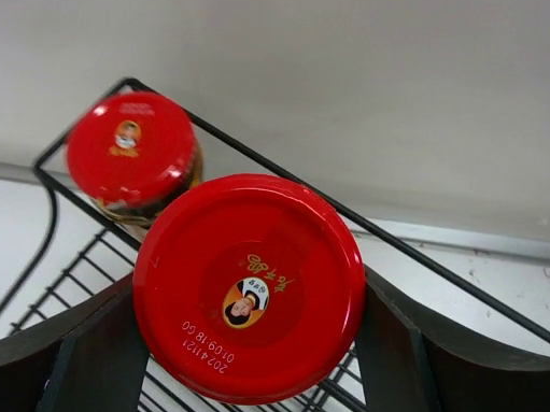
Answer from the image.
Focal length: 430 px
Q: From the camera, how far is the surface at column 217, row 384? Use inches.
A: 4 in
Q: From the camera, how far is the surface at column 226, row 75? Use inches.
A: 13 in
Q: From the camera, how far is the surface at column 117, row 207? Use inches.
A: 8 in
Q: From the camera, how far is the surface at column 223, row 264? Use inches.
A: 5 in
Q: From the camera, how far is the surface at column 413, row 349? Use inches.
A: 3 in
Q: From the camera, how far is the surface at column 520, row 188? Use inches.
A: 16 in
